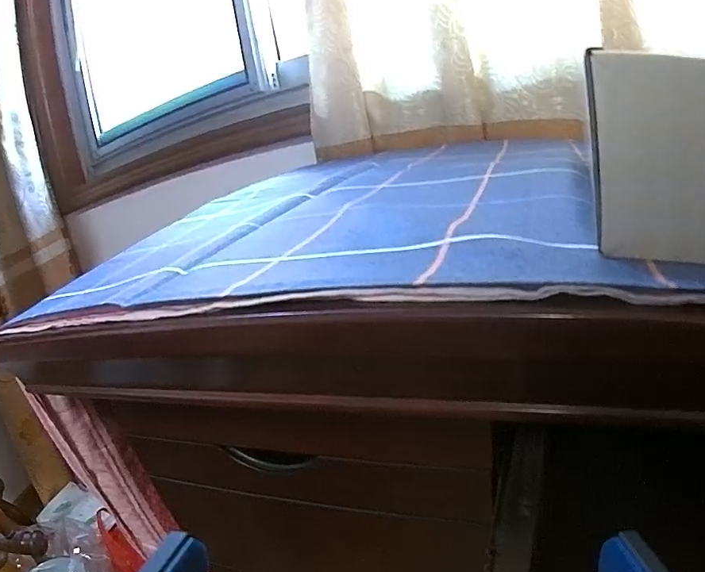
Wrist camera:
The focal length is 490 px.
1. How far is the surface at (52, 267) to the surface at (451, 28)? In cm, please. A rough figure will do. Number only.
104
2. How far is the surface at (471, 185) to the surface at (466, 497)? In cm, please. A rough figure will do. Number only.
23
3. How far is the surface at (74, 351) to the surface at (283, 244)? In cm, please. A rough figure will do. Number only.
14
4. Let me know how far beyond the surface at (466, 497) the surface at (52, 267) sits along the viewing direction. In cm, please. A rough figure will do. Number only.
83
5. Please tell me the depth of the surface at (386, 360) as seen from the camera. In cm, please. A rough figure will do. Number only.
18
